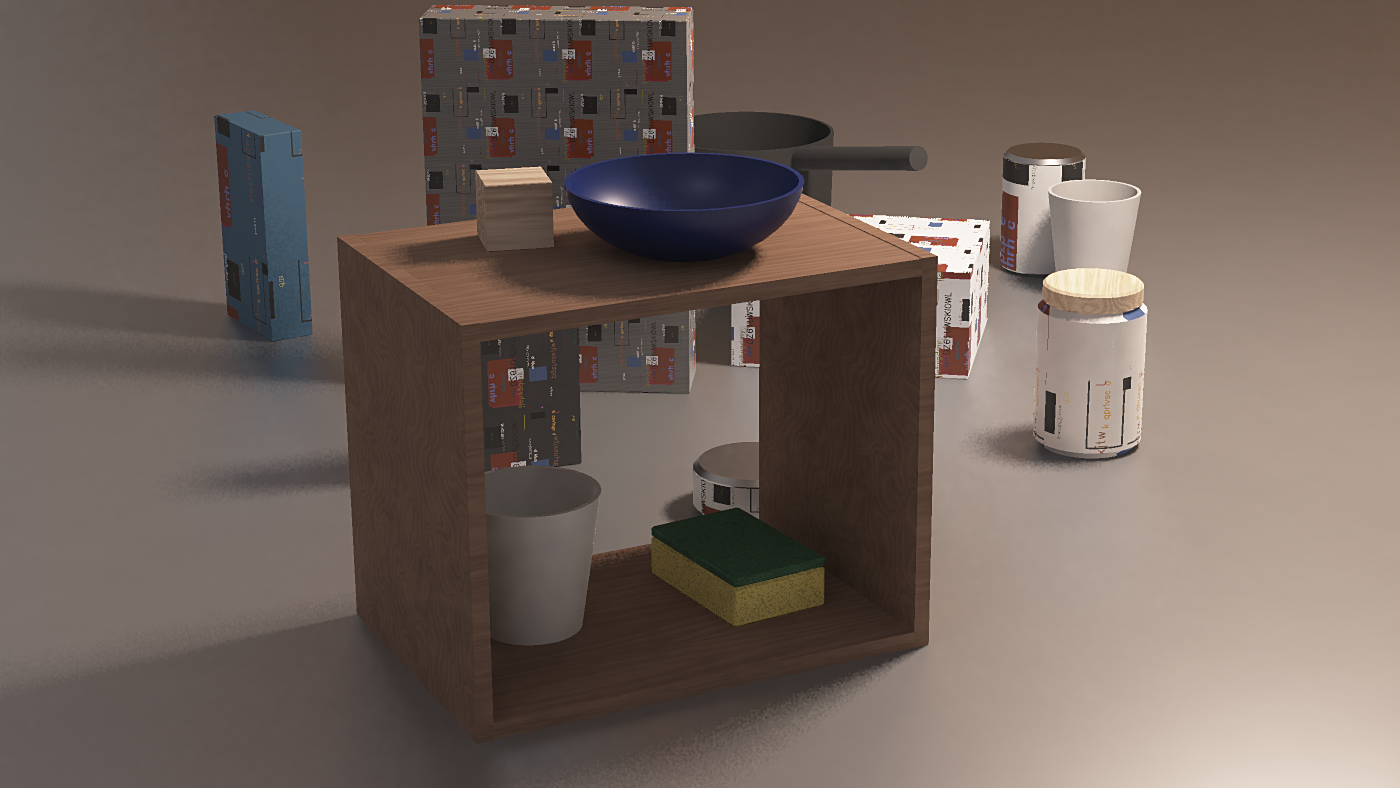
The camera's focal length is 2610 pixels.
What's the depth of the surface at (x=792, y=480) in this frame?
Relative to the camera, the surface at (x=792, y=480) sits at a depth of 171 centimeters.
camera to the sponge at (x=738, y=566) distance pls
From the viewpoint of this photo, the sponge at (x=738, y=566) is 161 centimeters away.
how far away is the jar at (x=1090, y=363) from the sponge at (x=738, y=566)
In the real scene, the sponge at (x=738, y=566) and the jar at (x=1090, y=363) are separated by 40 centimeters, point to point.
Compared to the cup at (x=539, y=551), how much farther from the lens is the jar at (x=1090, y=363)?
Relative to the cup at (x=539, y=551), the jar at (x=1090, y=363) is further back by 33 centimeters.
